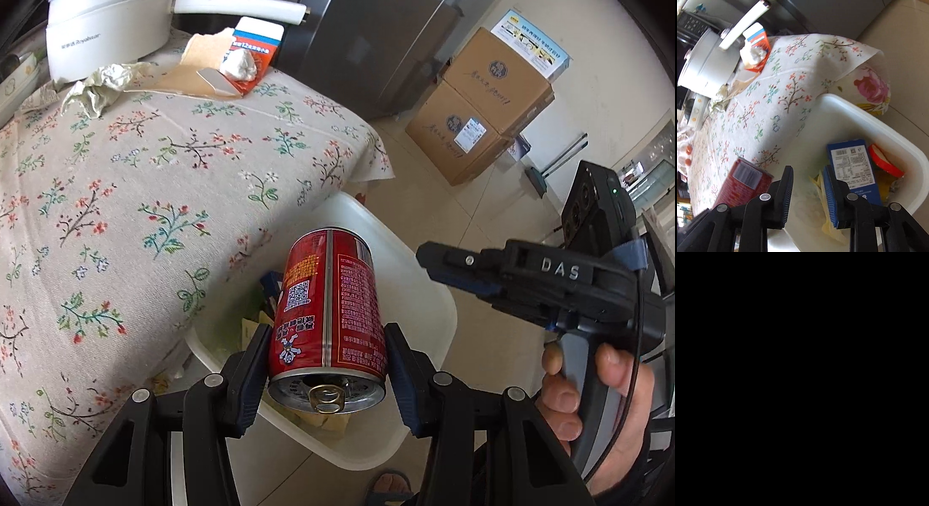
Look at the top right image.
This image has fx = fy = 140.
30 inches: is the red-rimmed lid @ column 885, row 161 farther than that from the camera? nope
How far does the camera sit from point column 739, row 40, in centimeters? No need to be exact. 53 centimeters
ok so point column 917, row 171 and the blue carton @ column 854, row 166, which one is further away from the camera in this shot the blue carton @ column 854, row 166
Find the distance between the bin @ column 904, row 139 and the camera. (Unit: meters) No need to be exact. 0.14 meters
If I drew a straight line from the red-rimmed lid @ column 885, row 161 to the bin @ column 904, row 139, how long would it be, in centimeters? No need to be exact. 14 centimeters
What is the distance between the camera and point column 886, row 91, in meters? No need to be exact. 0.28 meters
